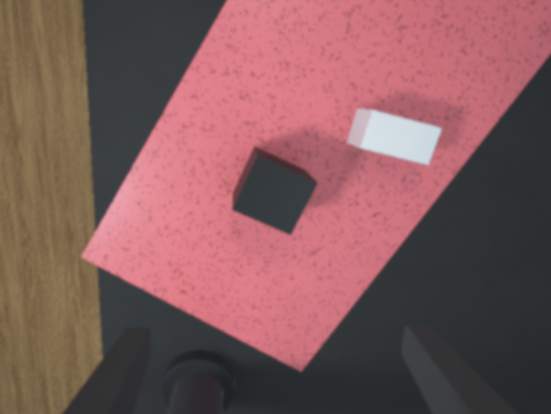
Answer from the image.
The block at <272, 191> — depth (cm)? Leave out the unit.

34

Pixel <509, 225> — depth (cm)? Leave out the unit.

45

Pixel <453, 17> — depth (cm)? Leave out the unit.

38

